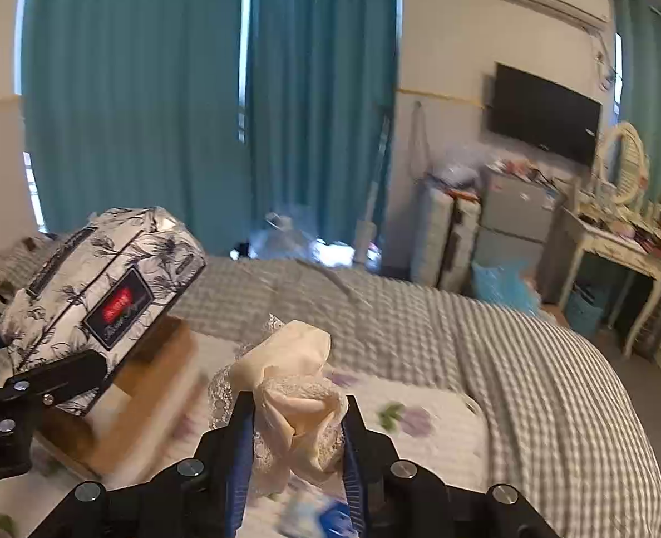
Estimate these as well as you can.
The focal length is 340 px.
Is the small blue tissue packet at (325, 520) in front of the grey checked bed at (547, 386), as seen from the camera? yes
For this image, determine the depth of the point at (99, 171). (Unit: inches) 41.1 in
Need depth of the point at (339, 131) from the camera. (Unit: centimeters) 205.9 cm
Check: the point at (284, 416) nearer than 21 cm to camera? yes
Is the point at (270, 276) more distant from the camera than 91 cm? no
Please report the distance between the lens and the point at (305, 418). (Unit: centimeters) 10.0 cm
